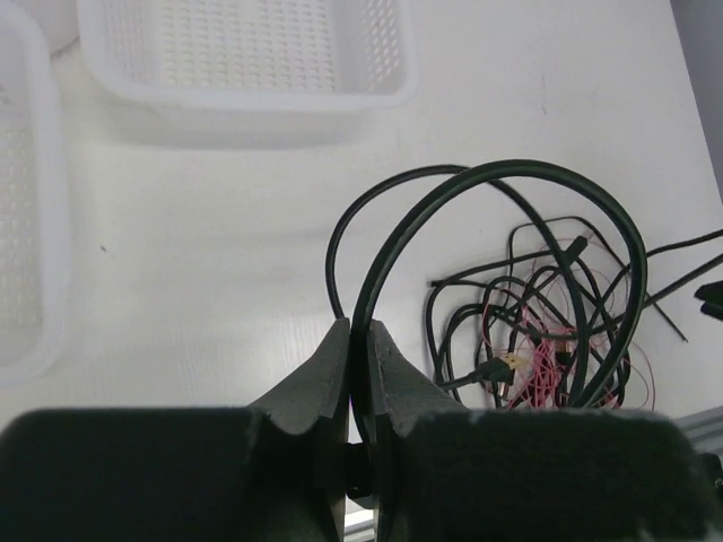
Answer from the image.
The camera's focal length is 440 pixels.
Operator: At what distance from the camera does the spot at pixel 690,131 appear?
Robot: Close to 25.0 in.
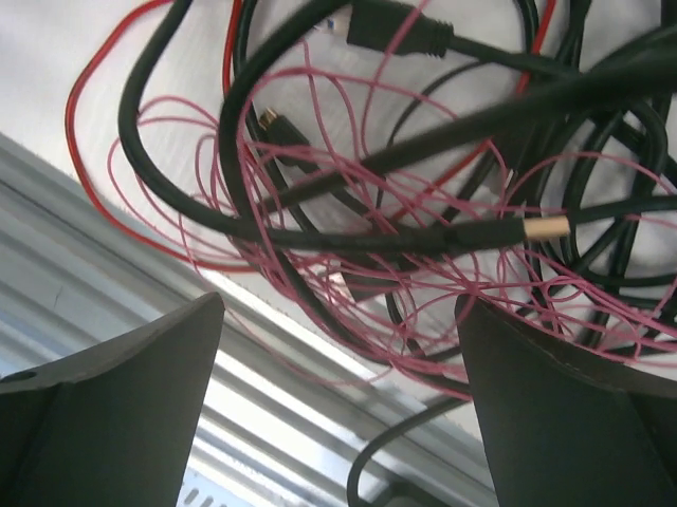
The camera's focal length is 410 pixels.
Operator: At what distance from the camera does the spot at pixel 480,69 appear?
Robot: Close to 6.8 in.
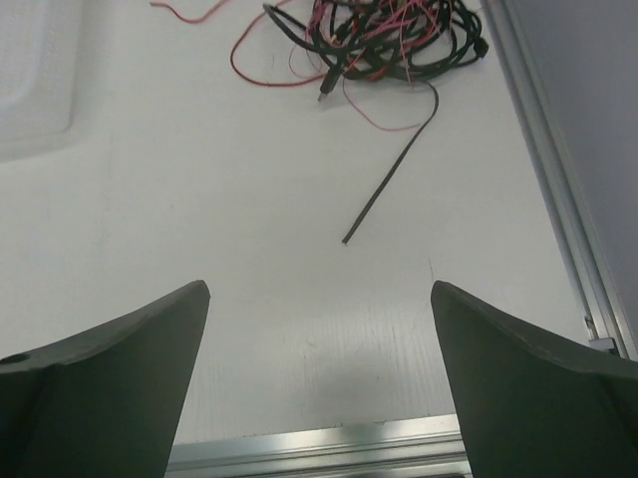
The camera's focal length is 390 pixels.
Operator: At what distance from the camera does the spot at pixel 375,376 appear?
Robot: Close to 15.2 in.
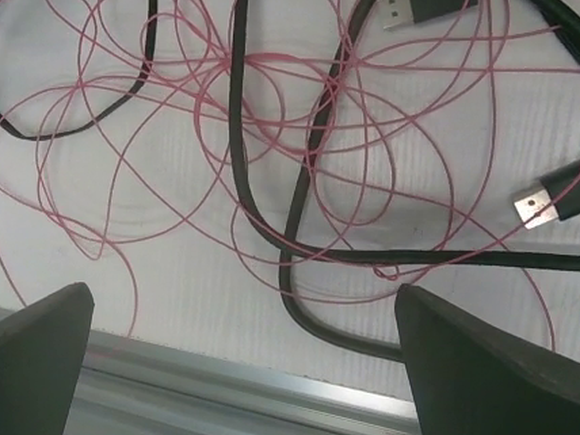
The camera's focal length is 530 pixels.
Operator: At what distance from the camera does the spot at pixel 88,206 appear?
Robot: Close to 12.3 in.
